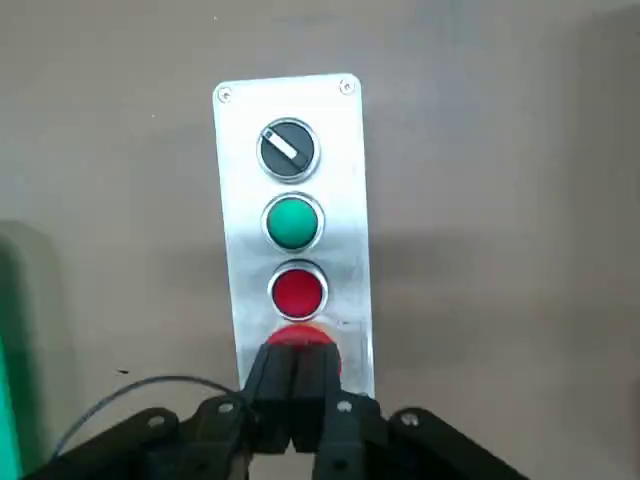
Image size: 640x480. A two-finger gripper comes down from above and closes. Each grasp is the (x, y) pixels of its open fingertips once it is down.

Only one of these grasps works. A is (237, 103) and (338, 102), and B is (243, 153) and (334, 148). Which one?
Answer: B

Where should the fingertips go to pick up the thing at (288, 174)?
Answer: [[247, 187], [329, 115]]

